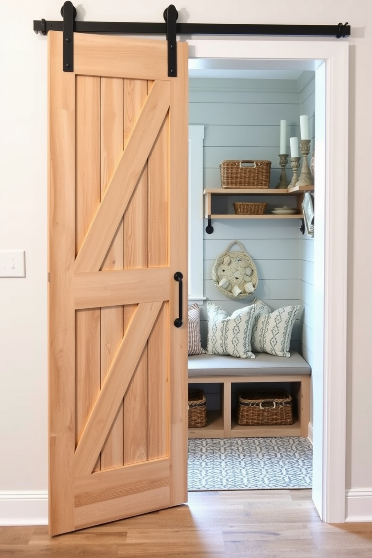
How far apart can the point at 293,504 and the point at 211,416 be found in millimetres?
1341

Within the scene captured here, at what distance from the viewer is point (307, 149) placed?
3.79 m

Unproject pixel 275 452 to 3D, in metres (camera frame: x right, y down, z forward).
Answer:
(0.56, 1.08, 3.59)

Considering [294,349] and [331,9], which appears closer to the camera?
[331,9]

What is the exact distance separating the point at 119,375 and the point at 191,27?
1.57 m

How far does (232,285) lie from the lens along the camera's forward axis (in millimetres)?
4273

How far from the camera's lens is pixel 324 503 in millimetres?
2664

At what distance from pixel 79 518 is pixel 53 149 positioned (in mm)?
1608

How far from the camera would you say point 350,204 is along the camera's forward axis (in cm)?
262

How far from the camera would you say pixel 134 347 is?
102 inches

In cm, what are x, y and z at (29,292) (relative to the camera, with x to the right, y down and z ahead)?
(-70, 6, 258)

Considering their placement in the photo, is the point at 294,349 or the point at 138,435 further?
the point at 294,349

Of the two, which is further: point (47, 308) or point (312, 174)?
point (312, 174)

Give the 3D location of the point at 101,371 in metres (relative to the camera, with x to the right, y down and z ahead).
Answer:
(-0.37, 0.41, 2.56)

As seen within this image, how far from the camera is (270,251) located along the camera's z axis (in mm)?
4328

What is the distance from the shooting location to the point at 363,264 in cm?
264

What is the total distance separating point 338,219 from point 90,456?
5.02ft

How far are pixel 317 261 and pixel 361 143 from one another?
572 millimetres

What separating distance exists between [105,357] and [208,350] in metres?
1.67

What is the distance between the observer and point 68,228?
2.44m

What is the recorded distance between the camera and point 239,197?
4.31 metres
